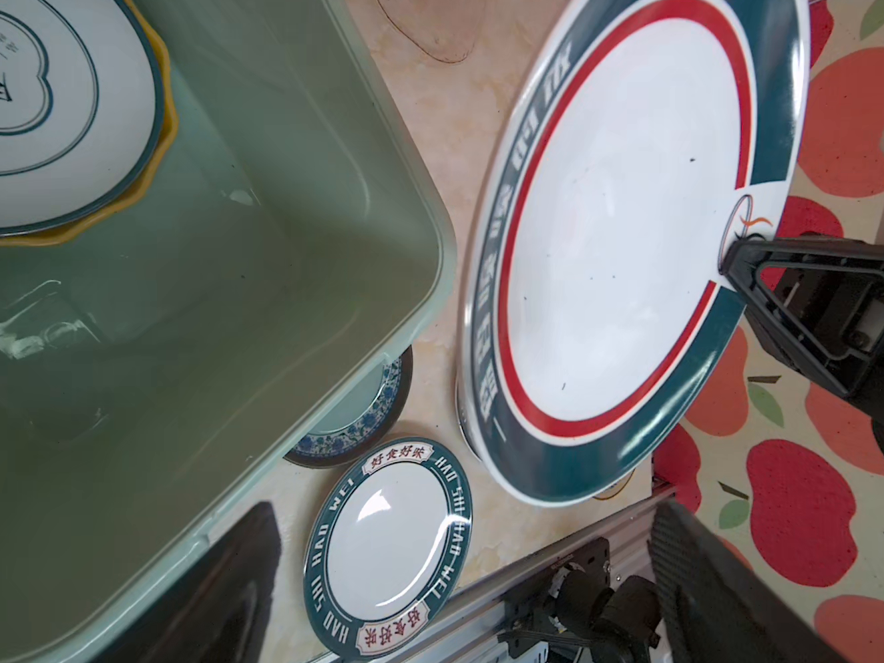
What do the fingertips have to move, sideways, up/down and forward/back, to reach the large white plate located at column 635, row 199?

6.1 centimeters to the right, 3.7 centimeters up, 8.7 centimeters forward.

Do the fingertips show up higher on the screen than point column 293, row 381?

No.

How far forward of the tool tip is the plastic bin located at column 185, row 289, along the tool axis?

~23.6 centimeters.

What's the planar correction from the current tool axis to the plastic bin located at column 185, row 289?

21.0 centimeters to the left, 7.9 centimeters down.

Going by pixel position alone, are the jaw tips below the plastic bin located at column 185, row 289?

Yes.

